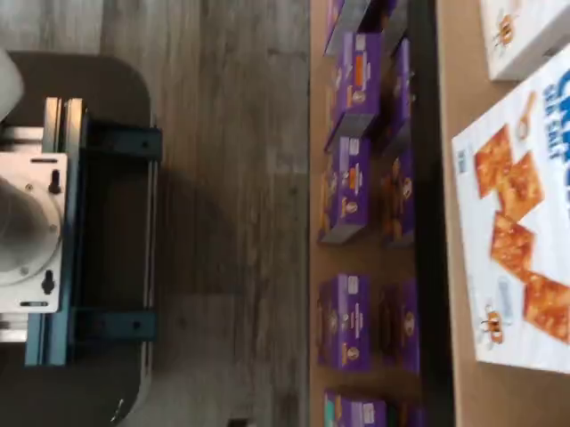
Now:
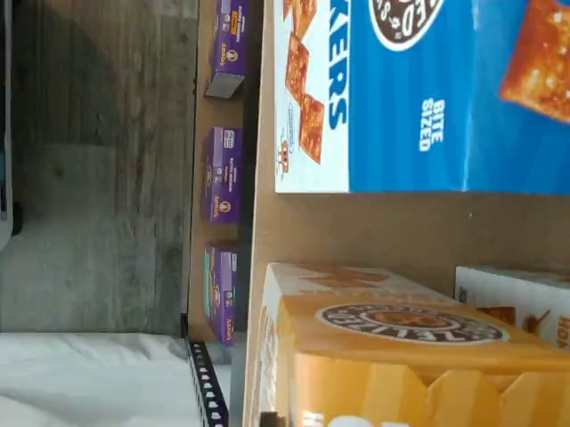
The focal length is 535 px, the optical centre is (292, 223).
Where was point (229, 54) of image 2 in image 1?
[349, 206]
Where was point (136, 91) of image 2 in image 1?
[253, 242]
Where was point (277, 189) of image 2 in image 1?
[479, 358]
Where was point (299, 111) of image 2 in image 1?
[522, 287]
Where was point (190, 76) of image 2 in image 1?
[301, 225]
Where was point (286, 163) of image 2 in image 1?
[498, 334]
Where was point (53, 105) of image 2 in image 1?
[179, 260]
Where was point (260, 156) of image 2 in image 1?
[457, 323]
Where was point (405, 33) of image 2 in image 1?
out of view
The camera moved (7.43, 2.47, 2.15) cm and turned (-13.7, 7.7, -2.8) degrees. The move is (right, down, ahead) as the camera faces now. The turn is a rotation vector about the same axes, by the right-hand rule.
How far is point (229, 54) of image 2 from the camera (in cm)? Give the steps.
In image 1: (349, 206)
Lens distortion: small
Corrected for the turn = (349, 206) rotated by (13.7, -7.7, 2.8) degrees = (281, 76)
Shift in x = 281 − 229 = 52 px
Pixels from centre = 281 − 292 = -11 px
Depth = (focal length × move right − pixels from centre × move ahead) / shift = (535 × 7.43 − (-11) × 2.15) / 52 = (3975.05 − (-23.65)) / 52 = 3998.7 / 52 = 76.9 cm
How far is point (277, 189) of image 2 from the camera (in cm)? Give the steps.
In image 1: (479, 358)
Lens distortion: small
Corrected for the turn = (479, 358) rotated by (13.7, -7.7, 2.8) degrees = (393, 231)
Shift in x = 393 − 277 = 116 px
Pixels from centre = 393 − 292 = 101 px
Depth = (focal length × move right − pixels from centre × move ahead) / shift = (535 × 7.43 − 101 × 2.15) / 116 = (3975.05 − 217.15) / 116 = 3757.9 / 116 = 32.4 cm
